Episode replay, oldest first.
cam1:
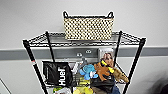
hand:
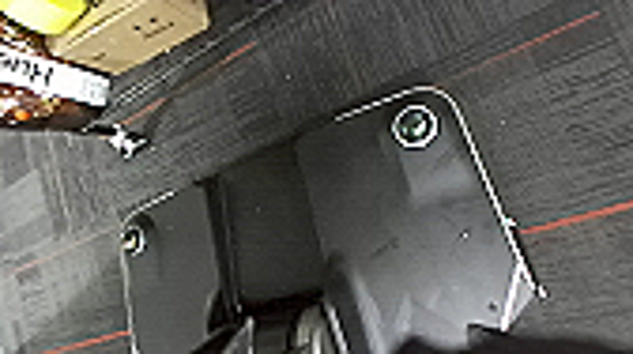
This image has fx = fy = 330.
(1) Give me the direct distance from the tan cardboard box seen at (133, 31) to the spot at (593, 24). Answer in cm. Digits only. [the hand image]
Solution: 83.5
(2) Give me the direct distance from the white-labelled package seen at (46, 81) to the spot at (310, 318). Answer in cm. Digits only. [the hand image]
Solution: 68.7
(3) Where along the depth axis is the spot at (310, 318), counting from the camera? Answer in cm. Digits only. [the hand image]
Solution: 42.6
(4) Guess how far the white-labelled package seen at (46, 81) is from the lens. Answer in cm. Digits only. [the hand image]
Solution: 65.4
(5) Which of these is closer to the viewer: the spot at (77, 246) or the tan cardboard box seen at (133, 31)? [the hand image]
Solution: tan cardboard box seen at (133, 31)
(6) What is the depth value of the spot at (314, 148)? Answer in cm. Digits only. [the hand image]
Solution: 49.9
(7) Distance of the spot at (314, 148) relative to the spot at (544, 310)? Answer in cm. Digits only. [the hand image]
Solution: 54.2
